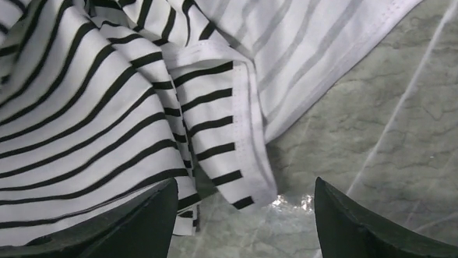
How far would the fingers have to move in a straight line to touch the striped cloth at 142,71? Answer in mm.
107 millimetres
